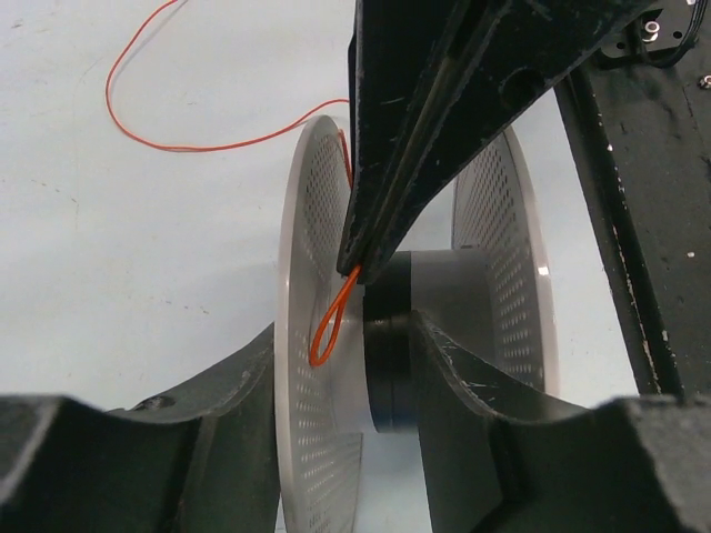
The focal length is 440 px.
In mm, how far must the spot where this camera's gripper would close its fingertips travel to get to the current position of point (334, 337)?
9

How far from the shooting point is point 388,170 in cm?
11.4

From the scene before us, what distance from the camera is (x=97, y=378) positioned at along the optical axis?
319mm

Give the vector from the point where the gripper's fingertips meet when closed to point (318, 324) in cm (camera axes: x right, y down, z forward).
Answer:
(-1.2, 0.1, 0.2)

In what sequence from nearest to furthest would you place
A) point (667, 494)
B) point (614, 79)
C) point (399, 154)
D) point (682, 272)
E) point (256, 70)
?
1. point (667, 494)
2. point (399, 154)
3. point (682, 272)
4. point (614, 79)
5. point (256, 70)

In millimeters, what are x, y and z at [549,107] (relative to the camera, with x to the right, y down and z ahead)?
(145, -124, 328)

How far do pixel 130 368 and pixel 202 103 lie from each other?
0.22 metres

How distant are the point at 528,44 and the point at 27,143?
448 millimetres

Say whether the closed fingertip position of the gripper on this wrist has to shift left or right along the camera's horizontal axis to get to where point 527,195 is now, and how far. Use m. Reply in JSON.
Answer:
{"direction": "right", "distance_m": 0.052}

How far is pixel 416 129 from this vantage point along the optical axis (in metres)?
0.10

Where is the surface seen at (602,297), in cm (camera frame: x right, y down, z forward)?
(16.4, 1.8, 29.0)

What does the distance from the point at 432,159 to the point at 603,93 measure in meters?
0.29

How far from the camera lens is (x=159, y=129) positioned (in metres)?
0.37

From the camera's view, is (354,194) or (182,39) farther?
(182,39)

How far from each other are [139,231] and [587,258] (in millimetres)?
337

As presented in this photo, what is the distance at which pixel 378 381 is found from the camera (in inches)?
6.59

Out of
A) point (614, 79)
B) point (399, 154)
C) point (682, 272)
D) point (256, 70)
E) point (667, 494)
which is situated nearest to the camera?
point (667, 494)

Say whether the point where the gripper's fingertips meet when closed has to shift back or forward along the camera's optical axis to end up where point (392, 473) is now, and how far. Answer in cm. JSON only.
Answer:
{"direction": "forward", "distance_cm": 12.7}

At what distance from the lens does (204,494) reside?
63 millimetres

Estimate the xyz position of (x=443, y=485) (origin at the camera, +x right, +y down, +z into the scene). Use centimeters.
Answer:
(1.9, 4.7, 9.5)

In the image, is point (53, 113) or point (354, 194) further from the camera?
point (53, 113)

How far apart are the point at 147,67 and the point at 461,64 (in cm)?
39.0

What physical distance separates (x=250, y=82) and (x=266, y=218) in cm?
12.6

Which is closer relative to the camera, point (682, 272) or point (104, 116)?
point (682, 272)

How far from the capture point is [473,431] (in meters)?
0.07

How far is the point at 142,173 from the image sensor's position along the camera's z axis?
1.176ft

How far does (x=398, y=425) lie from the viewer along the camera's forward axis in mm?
176
